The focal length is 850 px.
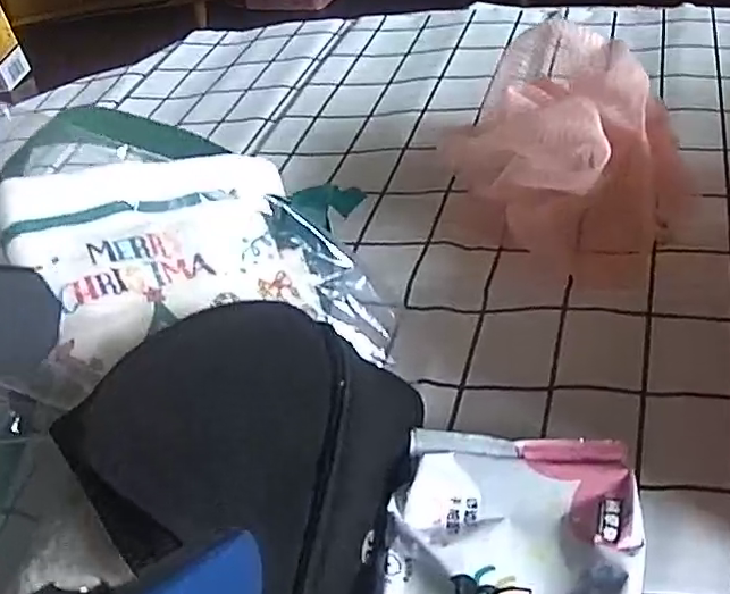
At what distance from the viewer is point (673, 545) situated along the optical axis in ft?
0.861

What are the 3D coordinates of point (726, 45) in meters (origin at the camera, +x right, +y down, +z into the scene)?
(0.240, -0.176, 0.524)

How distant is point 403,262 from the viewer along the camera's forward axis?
1.346ft

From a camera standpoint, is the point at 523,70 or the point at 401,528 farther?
the point at 523,70

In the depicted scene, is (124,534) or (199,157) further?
(199,157)

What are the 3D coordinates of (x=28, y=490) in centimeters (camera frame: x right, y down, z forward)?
(-12.7, 6.8, 29.1)

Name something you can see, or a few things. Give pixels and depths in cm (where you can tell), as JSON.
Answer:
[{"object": "panda-print pack", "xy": [512, 587], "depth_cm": 24.7}, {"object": "pink mesh pouf", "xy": [575, 150]}, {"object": "checked table", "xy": [671, 360], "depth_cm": 32.6}, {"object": "black pouch", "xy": [262, 428], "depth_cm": 25.5}, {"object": "clear bag", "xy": [149, 247]}]

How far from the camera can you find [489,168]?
366 mm

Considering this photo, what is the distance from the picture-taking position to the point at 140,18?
211.6cm

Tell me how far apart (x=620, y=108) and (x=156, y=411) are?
22.0cm

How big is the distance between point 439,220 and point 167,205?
15.5cm

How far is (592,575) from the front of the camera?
24.4 cm

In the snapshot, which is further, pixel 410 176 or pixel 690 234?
pixel 410 176

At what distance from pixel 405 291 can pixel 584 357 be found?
0.309ft

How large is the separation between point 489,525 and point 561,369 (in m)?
0.091

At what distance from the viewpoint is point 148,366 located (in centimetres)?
24.6

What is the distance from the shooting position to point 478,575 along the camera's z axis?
248 mm

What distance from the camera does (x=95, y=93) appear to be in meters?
0.678
